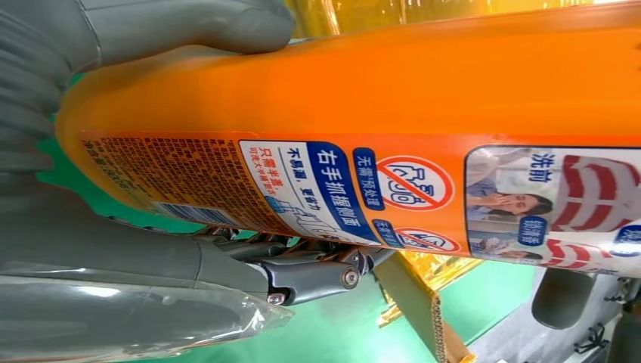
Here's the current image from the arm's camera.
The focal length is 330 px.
**Question:** Say the depth of point (373, 151).
**Answer:** 86 mm

**Question:** Locate an orange bottle with one point. If it isn't there, say unknown.
**Answer:** (393, 144)

**Question:** More than 62 mm between the camera and point (250, 128)?
**Answer:** yes

